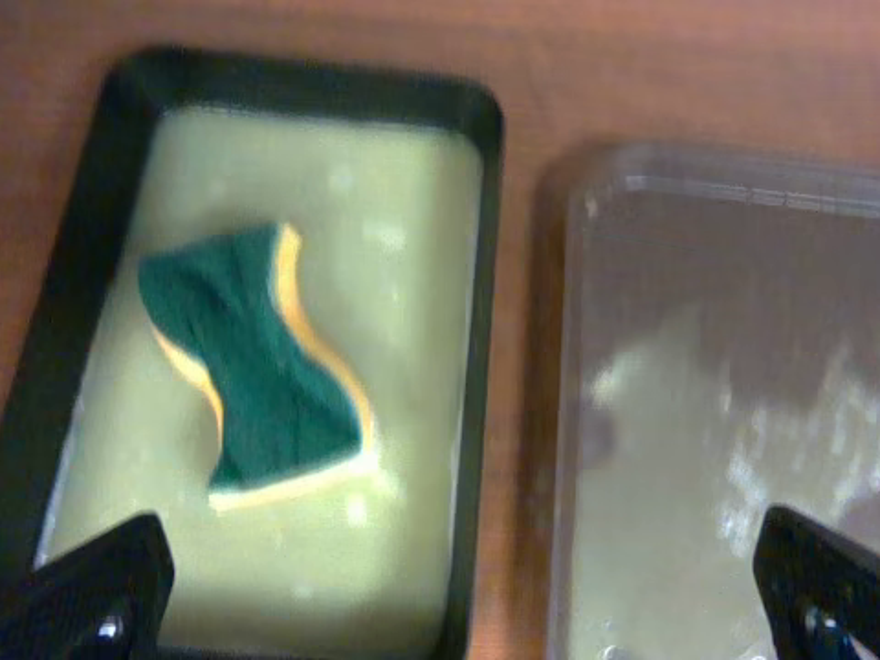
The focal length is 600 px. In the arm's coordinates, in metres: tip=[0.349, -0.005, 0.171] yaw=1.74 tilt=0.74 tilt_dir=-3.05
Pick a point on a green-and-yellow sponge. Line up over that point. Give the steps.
Green-and-yellow sponge: pixel (253, 358)
Going straight down, the gripper lands at: (438, 519)
Gap right in the picture ≈ -0.078 m
Gap up in the picture ≈ 0.064 m
Picture right, in the arm's axes = (cos(yaw), sin(yaw)) = (cos(1.74), sin(1.74)) = (-0.168, 0.986)
Picture up, in the arm's axes = (-sin(yaw), cos(yaw)) = (-0.986, -0.168)
Move = gap right · picture right + gap up · picture up = -0.078 · (-0.168, 0.986) + 0.064 · (-0.986, -0.168) = (-0.050, -0.088) m
New position = tip + move = (0.349, -0.005) + (-0.050, -0.088) = (0.299, -0.093) m
Length of the move = √((-0.050)² + (-0.088)²) = 0.101 m
Lined up to begin with (within 0.02 m)? 0.101 ≥ 0.02, so no
